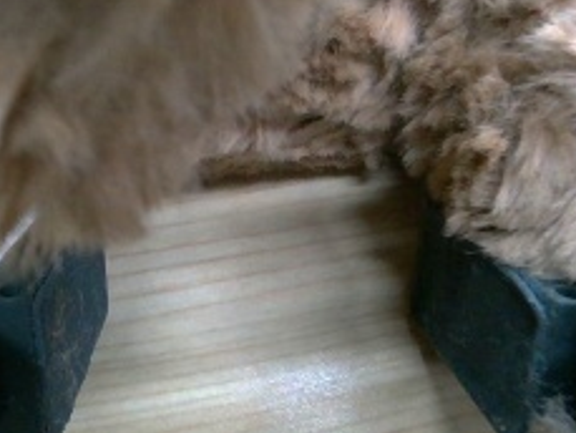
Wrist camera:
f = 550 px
Query: Camera-to-point at [376, 424] range?
Result: approximately 98 millimetres
Query: If I drew a straight line from the point at [159, 371] to the point at [116, 331], how long would it be?
Result: approximately 11 millimetres
Query: Depth to the point at [252, 348], please.
Result: approximately 102 millimetres
Query: Can you tell if the point at [325, 18] is closer to the camera than the point at [212, 303]?
Result: yes
Query: Say the depth of the point at [159, 371].
Result: approximately 97 millimetres
Query: Would the point at [177, 260] be more than 300 millimetres from the camera in this shot?
Result: no
